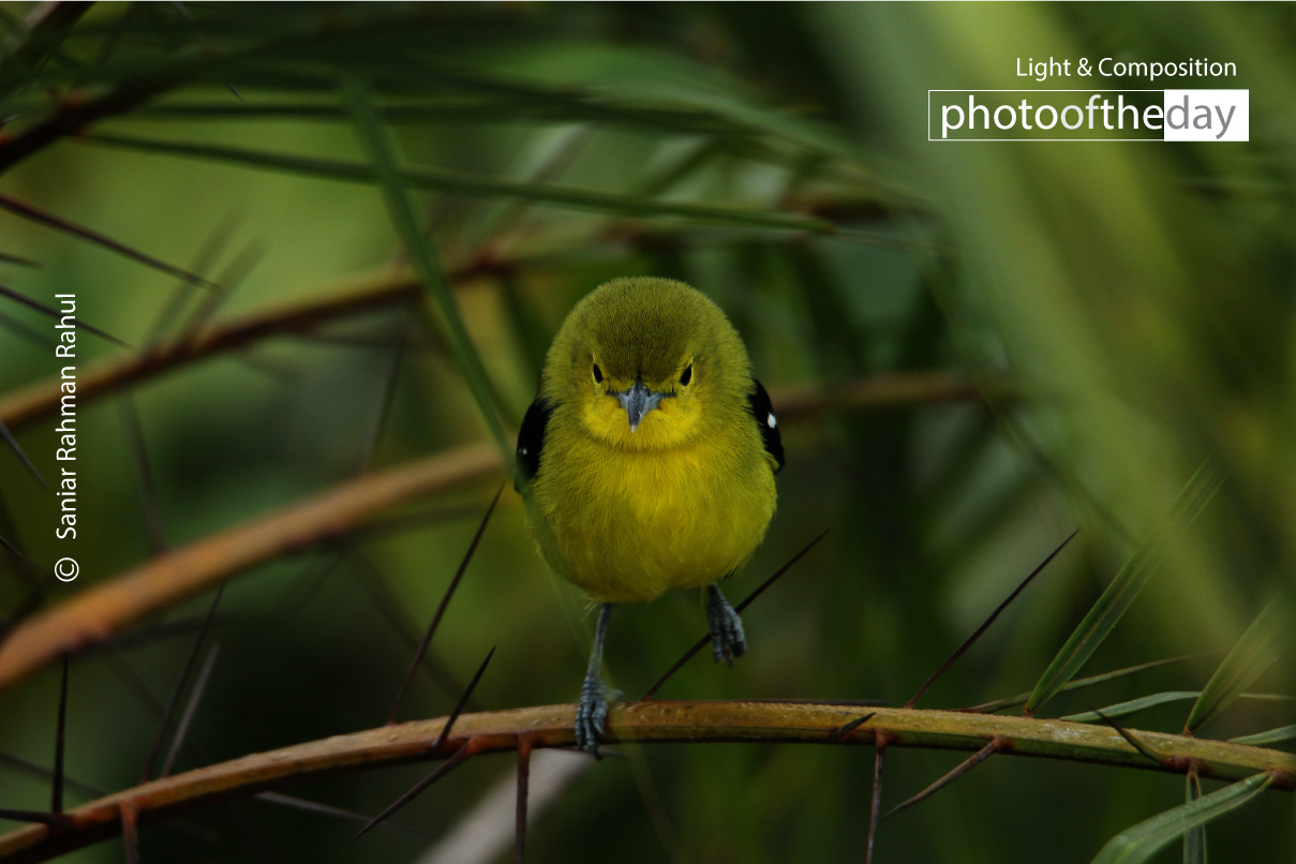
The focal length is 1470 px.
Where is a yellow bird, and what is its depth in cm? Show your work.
Position in the image: (645, 460)
Opposite edges: (595, 751), (653, 281)
Size in the image = √((653 − 595)² + (751 − 281)²) = 474 px
Real size ≈ 9.0 cm
Distance = focal length × real size ÷ size in the image = 1470 × 9.0 ÷ 474 = 27.9 cm
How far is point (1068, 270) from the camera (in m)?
0.154
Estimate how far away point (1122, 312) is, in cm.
15.2
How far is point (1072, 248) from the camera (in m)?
0.155
